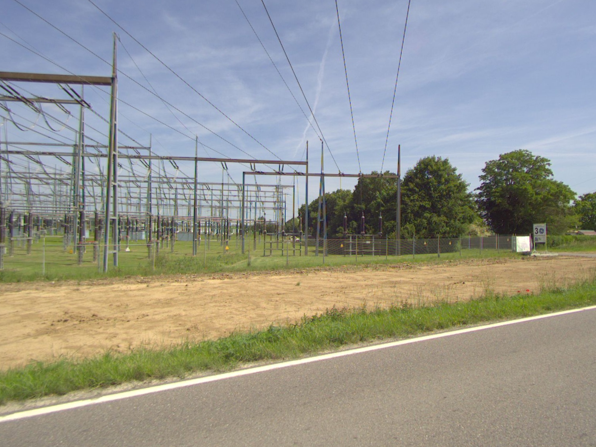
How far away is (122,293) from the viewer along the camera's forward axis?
41.9 ft

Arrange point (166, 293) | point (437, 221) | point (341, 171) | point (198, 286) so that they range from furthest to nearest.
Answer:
point (437, 221) → point (341, 171) → point (198, 286) → point (166, 293)

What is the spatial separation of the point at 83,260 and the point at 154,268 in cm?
2939

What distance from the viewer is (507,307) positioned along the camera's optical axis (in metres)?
7.54

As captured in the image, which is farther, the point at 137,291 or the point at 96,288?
the point at 96,288

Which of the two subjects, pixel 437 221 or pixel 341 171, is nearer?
pixel 341 171

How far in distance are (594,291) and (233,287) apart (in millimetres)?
10487

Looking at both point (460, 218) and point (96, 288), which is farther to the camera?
point (460, 218)

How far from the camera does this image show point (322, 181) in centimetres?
4451

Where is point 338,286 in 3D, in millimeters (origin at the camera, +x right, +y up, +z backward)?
(1445, -2128, -13633)

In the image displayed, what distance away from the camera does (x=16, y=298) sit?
12.2 m

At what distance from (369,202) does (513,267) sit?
53.3 metres

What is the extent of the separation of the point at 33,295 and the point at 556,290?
52.0 feet

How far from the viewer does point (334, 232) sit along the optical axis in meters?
75.8

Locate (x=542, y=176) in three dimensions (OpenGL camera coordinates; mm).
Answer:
(36697, 6758, -58321)

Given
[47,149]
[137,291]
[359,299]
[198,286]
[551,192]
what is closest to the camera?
[359,299]

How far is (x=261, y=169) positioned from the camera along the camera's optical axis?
43.1 meters

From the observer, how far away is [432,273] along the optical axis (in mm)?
18825

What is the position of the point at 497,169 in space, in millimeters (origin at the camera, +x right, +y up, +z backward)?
(28880, 7546, -56218)

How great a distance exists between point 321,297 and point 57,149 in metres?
63.4

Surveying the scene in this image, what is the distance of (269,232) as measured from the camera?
43.1 m

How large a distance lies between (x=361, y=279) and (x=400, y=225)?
36.2m

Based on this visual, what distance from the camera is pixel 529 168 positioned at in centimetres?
5626
